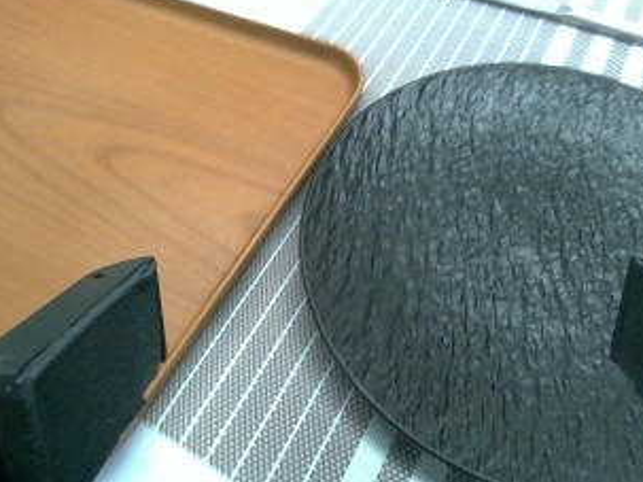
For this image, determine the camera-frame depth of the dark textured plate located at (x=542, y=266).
~20.1 centimetres
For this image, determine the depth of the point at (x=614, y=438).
~15.9 centimetres
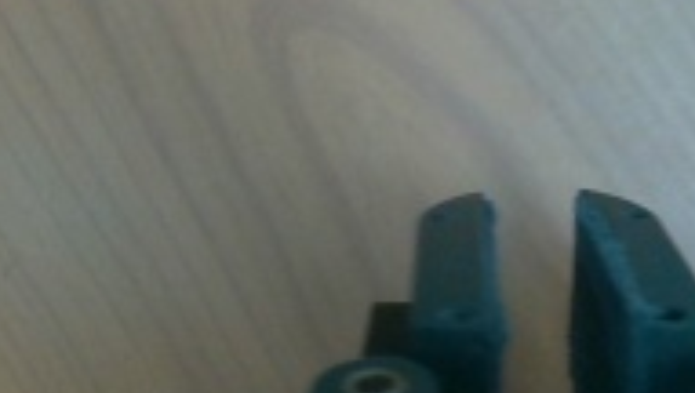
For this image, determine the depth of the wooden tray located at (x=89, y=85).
~15.3 centimetres
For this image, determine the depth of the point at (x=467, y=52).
~13.4 centimetres
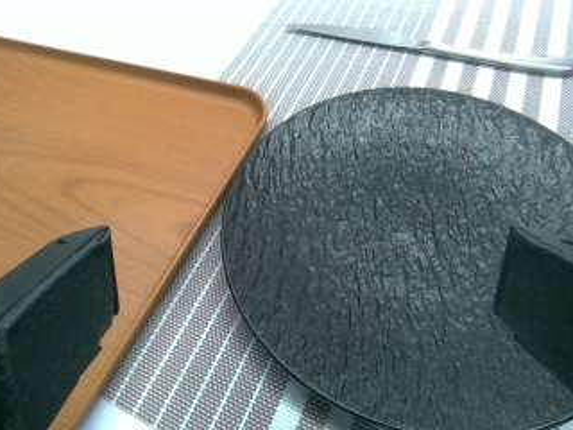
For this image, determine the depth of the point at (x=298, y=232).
~22.3 centimetres
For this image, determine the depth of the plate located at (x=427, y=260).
~21.3 centimetres
